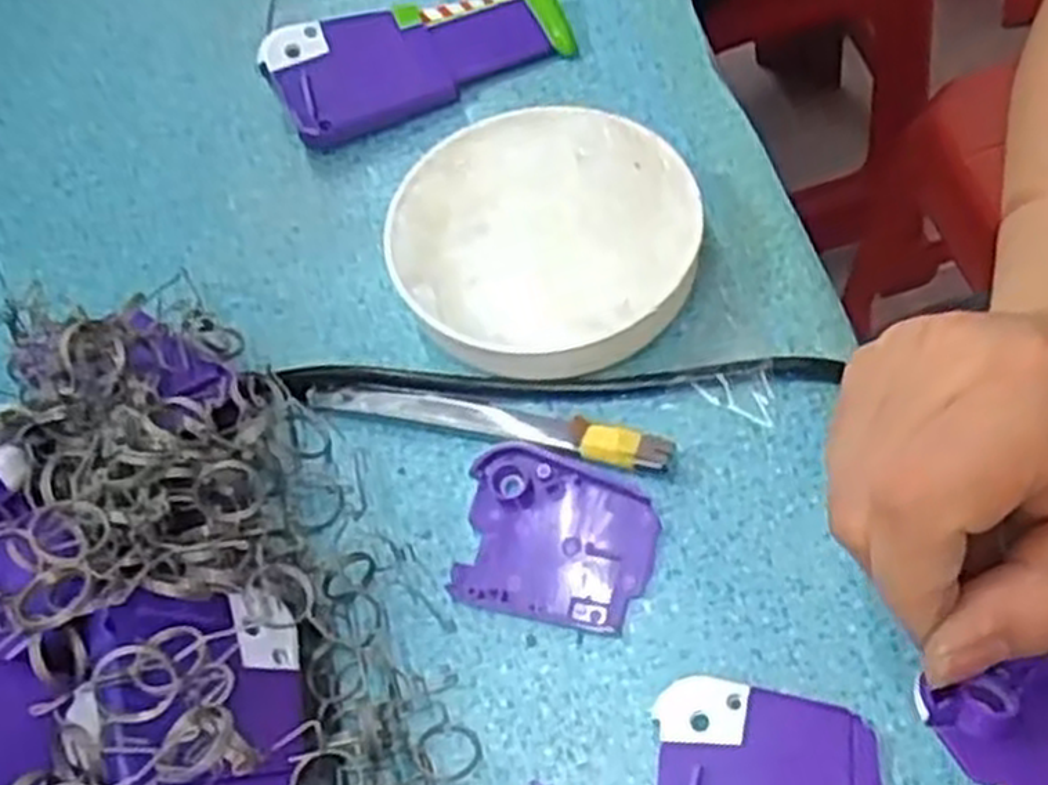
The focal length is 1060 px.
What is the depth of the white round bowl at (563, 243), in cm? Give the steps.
Edges: (383, 243), (702, 243)
Physical size parallel to the image plane ≈ 11.2 cm
Size in the image = 702 − 383 = 319 px
Distance from the camera = focal length × physical size ÷ size in the image = 1060 × 11.2 ÷ 319 = 37.2 cm
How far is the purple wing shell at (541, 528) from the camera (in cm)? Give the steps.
Edges: (469, 518), (655, 557)
Physical size parallel to the image plane ≈ 6.0 cm
Size in the image = √((655 − 469)² + (557 − 518)²) = 190 px
Distance from the camera = focal length × physical size ÷ size in the image = 1060 × 6.0 ÷ 190 = 33.5 cm
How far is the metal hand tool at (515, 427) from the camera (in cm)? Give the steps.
Edges: (311, 392), (672, 466)
Physical size parallel to the image plane ≈ 12.1 cm
Size in the image = √((672 − 311)² + (466 − 392)²) = 369 px
Distance from the camera = focal length × physical size ÷ size in the image = 1060 × 12.1 ÷ 369 = 34.8 cm
